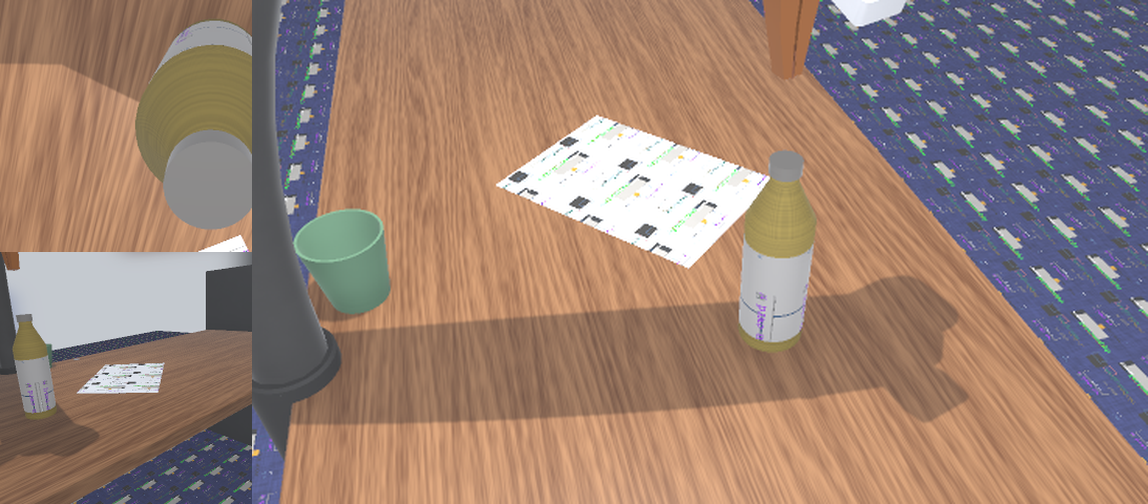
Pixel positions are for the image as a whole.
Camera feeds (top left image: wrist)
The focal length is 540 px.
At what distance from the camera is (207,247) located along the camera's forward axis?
406 millimetres

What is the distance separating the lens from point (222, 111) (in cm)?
19.3

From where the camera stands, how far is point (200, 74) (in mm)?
211

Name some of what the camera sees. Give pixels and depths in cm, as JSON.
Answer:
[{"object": "bottle", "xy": [212, 101], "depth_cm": 19.7}]

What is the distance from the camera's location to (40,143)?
15.88 inches

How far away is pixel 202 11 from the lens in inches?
14.15
